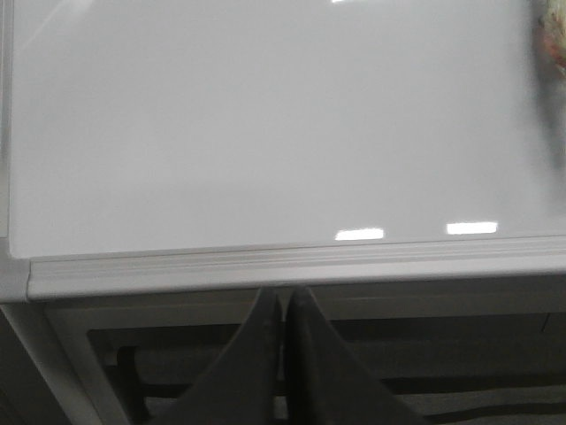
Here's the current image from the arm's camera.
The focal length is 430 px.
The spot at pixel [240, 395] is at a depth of 7cm.
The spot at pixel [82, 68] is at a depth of 23cm.
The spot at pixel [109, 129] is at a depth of 23cm.
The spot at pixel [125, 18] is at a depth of 23cm.
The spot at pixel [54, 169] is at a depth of 23cm.
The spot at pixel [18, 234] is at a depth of 23cm.
